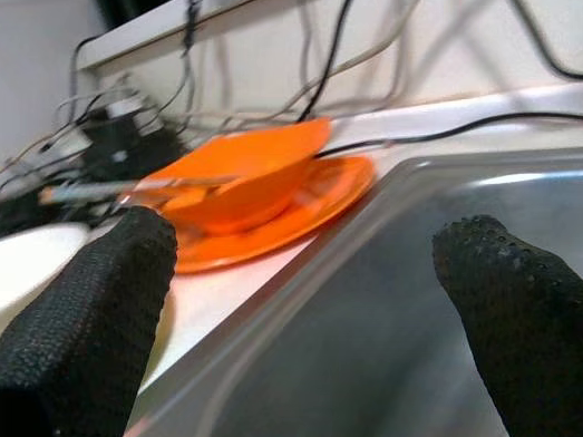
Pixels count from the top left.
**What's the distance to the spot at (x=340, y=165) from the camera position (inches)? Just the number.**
16.8

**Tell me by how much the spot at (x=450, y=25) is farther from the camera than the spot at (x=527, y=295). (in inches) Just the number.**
13.4

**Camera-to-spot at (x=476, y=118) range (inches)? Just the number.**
16.8

